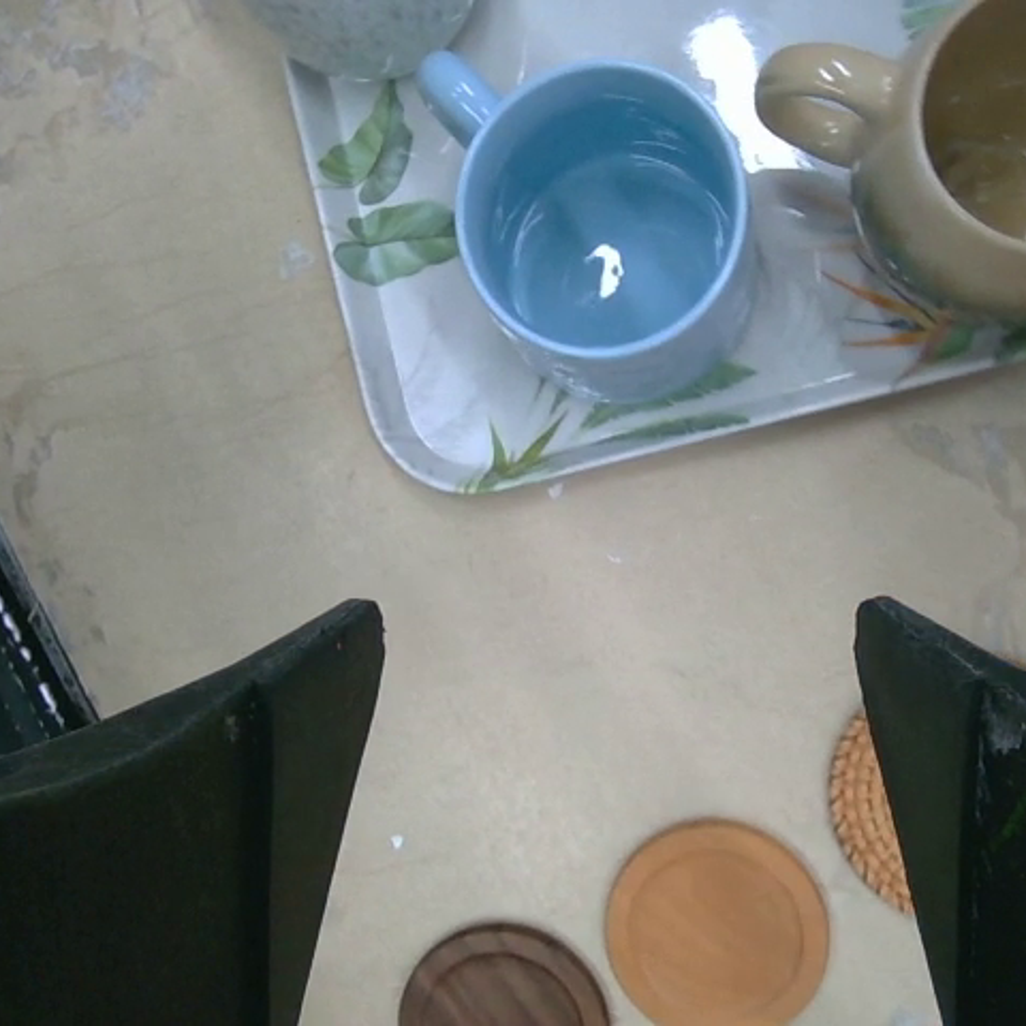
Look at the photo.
how wide the blue mug is?
[a] 248 millimetres
[b] 89 millimetres
[c] 149 millimetres
[b] 89 millimetres
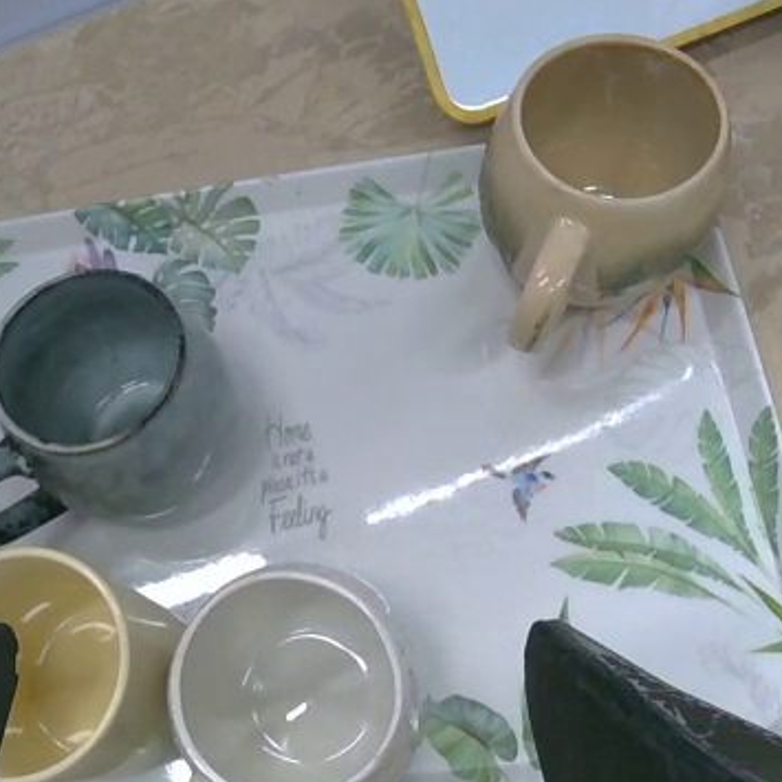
how wide the tan cup near [604, 170] is?
[a] 45 millimetres
[b] 95 millimetres
[b] 95 millimetres
